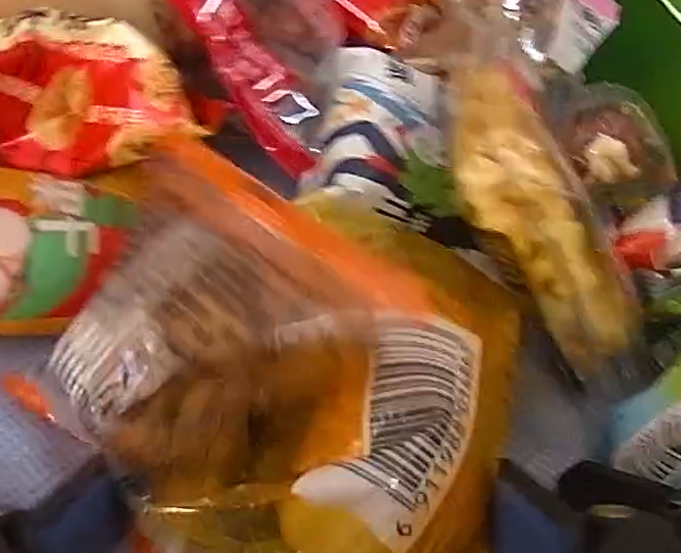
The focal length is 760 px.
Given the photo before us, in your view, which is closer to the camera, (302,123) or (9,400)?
(9,400)

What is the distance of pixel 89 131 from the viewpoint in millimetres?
200

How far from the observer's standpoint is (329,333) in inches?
5.55

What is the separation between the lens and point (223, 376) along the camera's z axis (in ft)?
0.452

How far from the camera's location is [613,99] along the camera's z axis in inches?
10.69

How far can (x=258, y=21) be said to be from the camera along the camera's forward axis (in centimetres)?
22.0

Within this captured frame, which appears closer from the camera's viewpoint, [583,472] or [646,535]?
[646,535]

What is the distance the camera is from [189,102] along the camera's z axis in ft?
0.680

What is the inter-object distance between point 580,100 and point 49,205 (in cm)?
19.3

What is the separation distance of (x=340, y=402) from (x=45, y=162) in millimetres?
117

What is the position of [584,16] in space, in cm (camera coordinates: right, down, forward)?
(9.3, -9.8, 26.6)

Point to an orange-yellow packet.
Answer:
(333, 403)

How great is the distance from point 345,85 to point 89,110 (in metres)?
0.079

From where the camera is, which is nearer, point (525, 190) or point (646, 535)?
point (646, 535)

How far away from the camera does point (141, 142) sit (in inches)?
7.82

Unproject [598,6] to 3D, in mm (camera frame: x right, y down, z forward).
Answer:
(102, -106, 273)

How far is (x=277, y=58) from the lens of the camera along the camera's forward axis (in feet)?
0.724

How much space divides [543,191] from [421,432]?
2.99 inches
